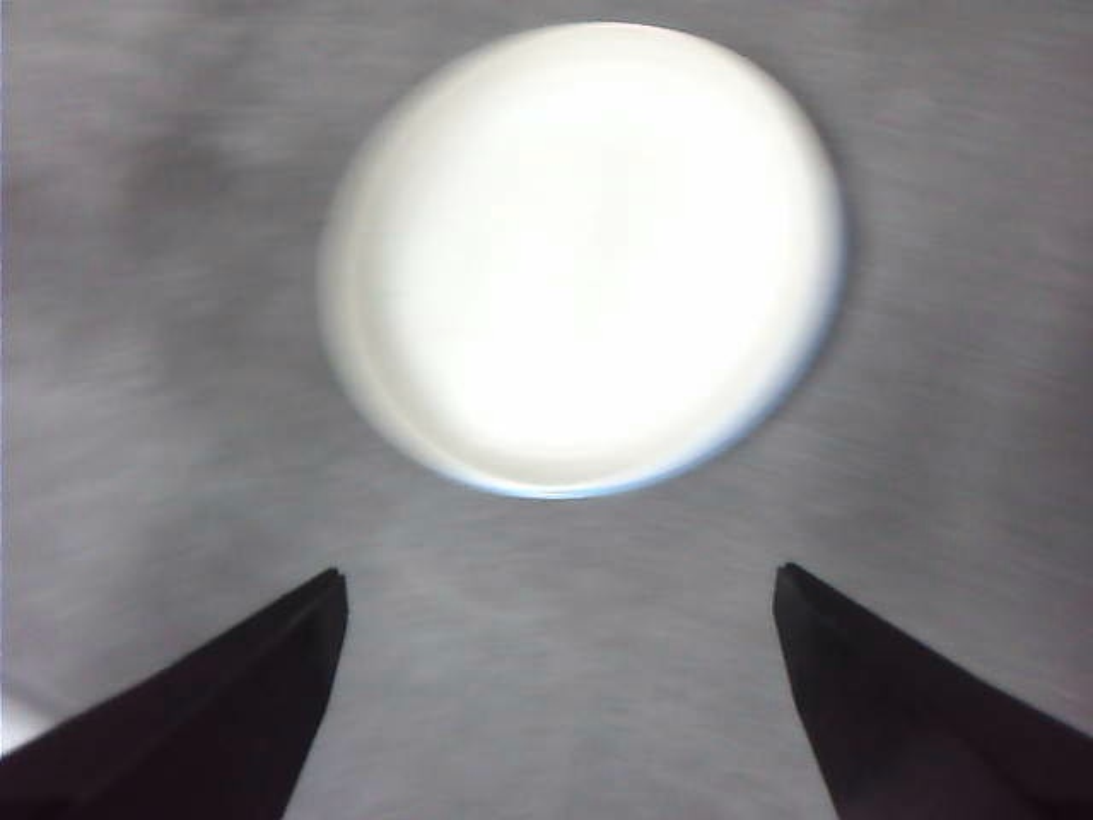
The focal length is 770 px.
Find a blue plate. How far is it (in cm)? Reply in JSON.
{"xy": [513, 489], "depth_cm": 30.9}
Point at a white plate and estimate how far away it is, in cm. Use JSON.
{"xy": [581, 257], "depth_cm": 34.3}
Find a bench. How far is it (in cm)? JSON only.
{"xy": [154, 257], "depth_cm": 41.1}
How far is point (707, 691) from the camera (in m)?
0.287
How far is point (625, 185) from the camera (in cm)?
34.7
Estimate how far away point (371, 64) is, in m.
0.407
